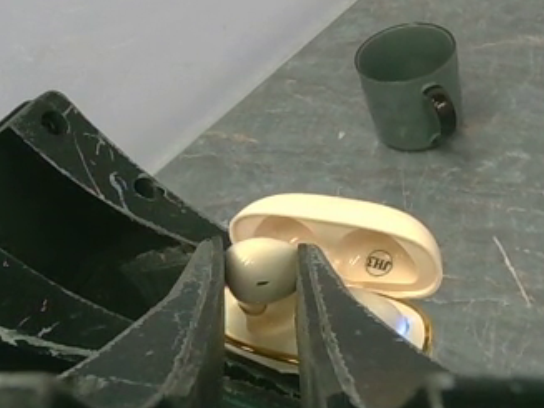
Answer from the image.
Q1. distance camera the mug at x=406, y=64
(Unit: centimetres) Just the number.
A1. 60.7

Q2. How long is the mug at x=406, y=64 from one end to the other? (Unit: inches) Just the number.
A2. 4.6

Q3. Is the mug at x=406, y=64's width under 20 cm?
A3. Yep.

